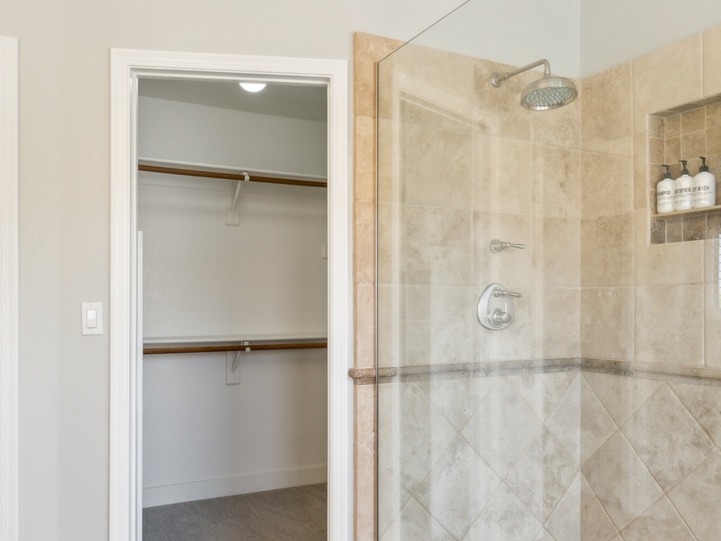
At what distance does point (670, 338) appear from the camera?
1.60 meters

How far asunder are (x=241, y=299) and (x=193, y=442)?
85 centimetres

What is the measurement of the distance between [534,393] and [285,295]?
2377 mm

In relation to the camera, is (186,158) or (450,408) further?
(186,158)

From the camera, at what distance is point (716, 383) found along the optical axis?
4.92ft

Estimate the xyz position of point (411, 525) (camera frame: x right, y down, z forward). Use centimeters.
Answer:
(17, 84, 225)

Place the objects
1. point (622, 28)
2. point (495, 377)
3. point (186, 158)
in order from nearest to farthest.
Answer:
point (622, 28), point (495, 377), point (186, 158)

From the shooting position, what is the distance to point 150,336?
3761 mm

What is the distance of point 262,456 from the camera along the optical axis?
4.05 meters

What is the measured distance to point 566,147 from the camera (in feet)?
6.04

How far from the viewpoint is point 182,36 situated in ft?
7.55

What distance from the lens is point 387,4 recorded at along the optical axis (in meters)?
2.46

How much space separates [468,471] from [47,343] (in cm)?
139

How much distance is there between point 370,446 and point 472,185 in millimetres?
960

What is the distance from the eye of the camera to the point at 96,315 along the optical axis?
7.35 ft

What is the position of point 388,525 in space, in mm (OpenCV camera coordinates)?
(96, 874, 2327)

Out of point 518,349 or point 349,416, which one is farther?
point 349,416

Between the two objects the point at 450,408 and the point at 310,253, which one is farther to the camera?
the point at 310,253

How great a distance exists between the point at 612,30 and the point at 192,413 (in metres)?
3.01

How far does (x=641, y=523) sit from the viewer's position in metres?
1.73

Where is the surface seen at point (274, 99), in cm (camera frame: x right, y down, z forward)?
(-47, -93, 379)

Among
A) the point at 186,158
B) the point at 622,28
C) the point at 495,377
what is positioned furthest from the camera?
the point at 186,158

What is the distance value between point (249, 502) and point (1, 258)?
2172mm
